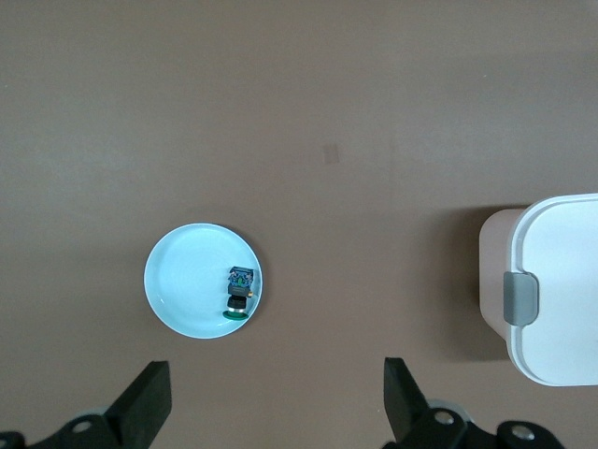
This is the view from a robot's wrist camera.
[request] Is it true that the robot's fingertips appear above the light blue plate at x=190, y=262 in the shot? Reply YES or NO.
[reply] NO
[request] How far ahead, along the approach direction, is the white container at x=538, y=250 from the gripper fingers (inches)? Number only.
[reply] 10.2
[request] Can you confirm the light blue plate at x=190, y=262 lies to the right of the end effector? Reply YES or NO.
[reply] NO
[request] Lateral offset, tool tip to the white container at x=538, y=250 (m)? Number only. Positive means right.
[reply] 0.287
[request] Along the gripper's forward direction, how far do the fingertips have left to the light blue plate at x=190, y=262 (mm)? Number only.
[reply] 411
